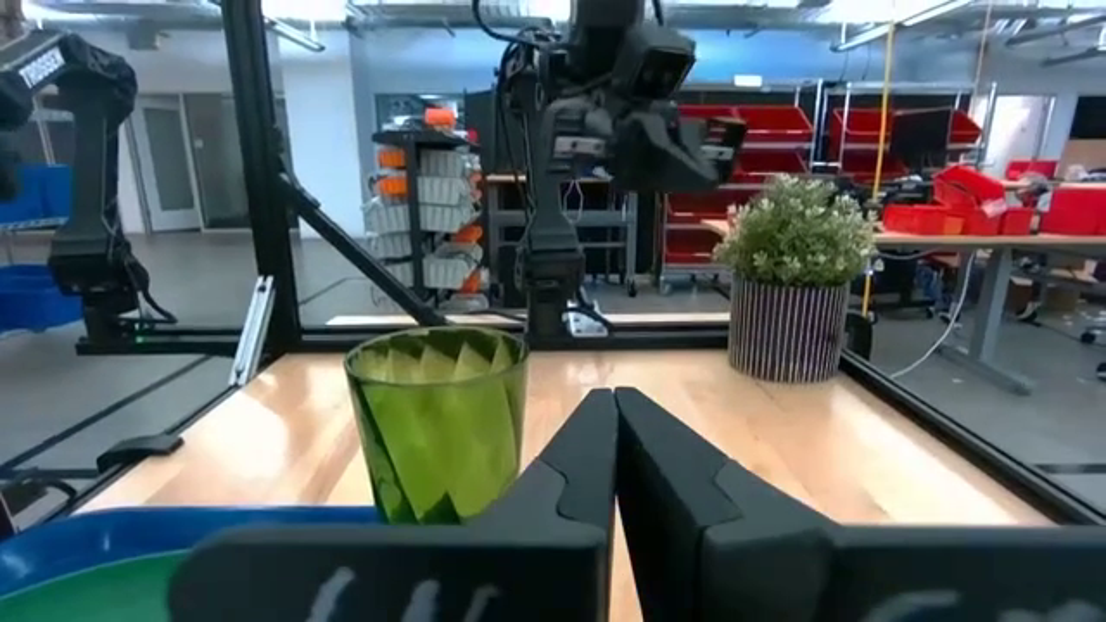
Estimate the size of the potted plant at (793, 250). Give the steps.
Physical size ≈ 23.2 cm
Endpoints: (754, 375), (816, 181)
Apparent size = sqrt((816 - 754)^2 + (375 - 181)^2) = 204 px
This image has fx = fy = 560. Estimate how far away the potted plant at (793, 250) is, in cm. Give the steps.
Depth = focal length * physical size / apparent size = 560 * 23.2 / 204 = 63.7 cm
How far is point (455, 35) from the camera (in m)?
5.135
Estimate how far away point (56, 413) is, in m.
2.444
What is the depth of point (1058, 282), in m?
3.423
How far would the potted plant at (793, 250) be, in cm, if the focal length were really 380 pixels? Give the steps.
Depth = focal length * physical size / apparent size = 380 * 23.2 / 204 = 43.2 cm
